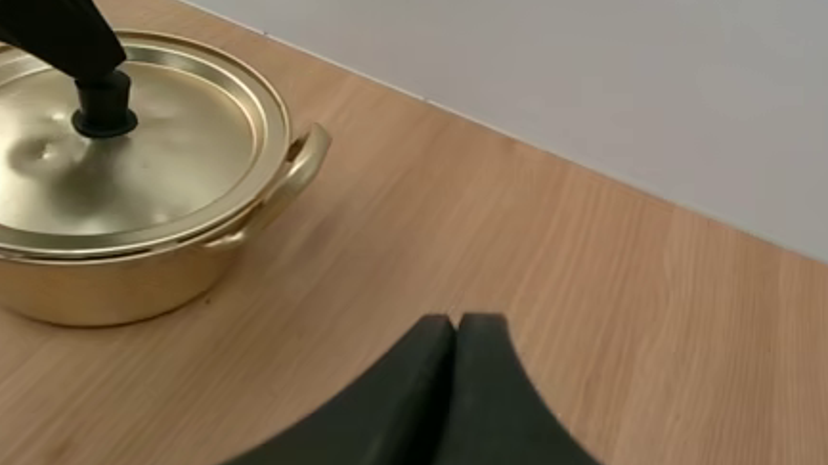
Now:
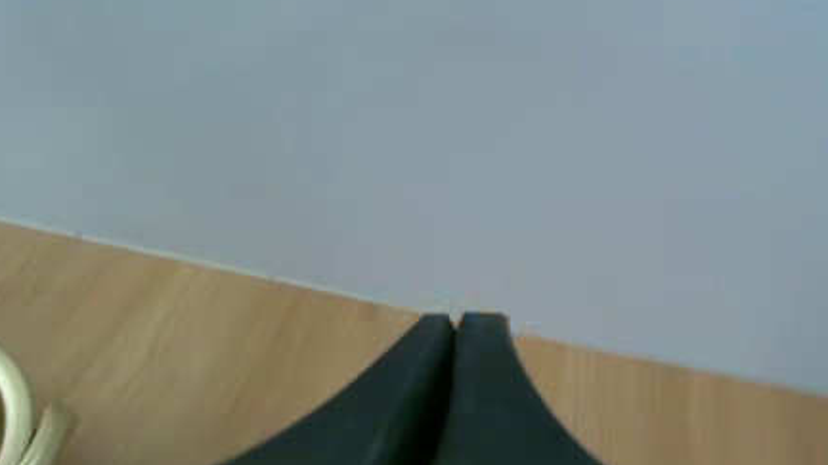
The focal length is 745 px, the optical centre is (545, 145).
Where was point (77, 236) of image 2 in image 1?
[263, 36]
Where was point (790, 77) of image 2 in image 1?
out of view
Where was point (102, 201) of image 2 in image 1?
[294, 6]
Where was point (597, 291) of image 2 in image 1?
[716, 159]
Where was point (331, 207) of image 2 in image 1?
[497, 42]
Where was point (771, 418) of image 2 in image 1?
out of view
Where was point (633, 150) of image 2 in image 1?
[784, 28]
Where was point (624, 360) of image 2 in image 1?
[724, 230]
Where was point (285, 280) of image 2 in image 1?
[437, 105]
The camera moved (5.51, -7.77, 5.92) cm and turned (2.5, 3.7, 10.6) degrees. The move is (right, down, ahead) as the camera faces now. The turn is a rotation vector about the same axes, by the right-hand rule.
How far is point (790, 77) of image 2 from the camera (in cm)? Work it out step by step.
In image 1: out of view, so can't triangulate
Depth ≈ 37.4 cm
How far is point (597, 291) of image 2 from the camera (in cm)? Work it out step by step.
In image 1: (716, 159)
Lens distortion: small
With the camera's turn undone = (716, 159) rotated by (-2.5, -3.7, -10.6) degrees = (669, 164)
Disparity in y = 164 - 291 = -127 px
Pixels from centre = 164 - 145 = 19 px
Depth = (focal length * move down - pixels from centre * move ahead) / disparity = (745 * (-7.77) - 19 * 5.92) / (-127) = (-5788.65 - 112.48) / (-127) = -5901.13 / (-127) = 46.5 cm
